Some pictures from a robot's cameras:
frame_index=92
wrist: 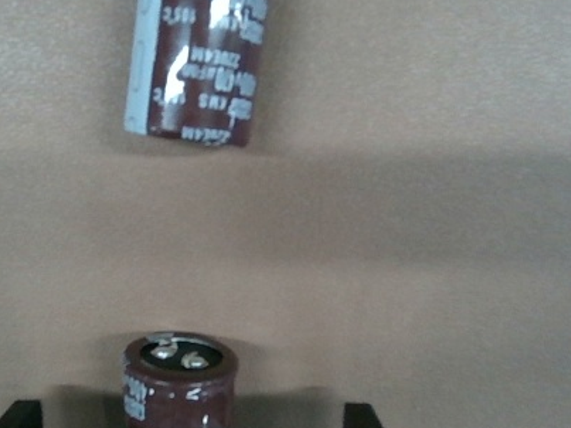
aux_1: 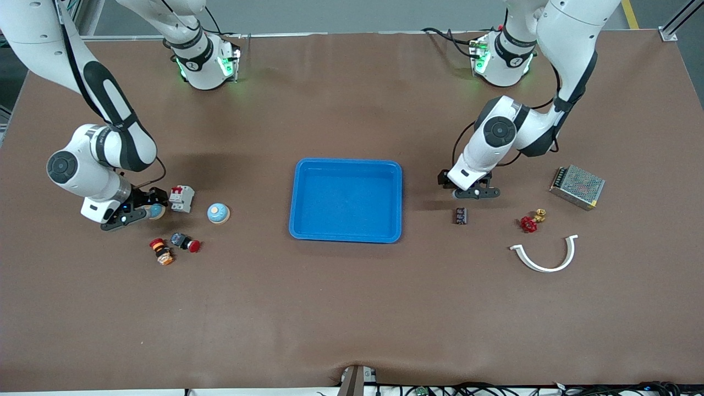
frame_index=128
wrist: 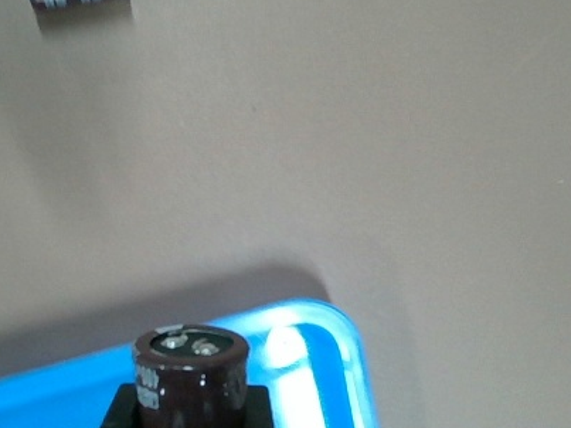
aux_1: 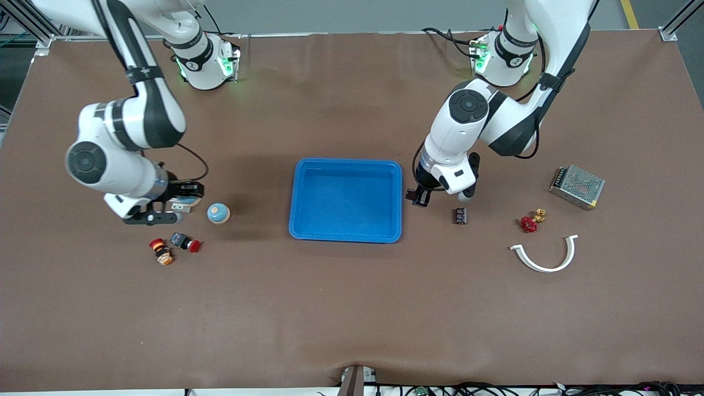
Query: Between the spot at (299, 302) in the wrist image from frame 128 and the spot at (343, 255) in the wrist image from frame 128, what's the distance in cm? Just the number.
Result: 5.0
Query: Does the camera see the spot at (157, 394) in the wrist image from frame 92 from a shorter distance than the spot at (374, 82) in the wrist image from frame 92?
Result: Yep.
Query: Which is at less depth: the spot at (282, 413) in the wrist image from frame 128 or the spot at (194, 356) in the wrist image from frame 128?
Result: spot at (194, 356) in the wrist image from frame 128
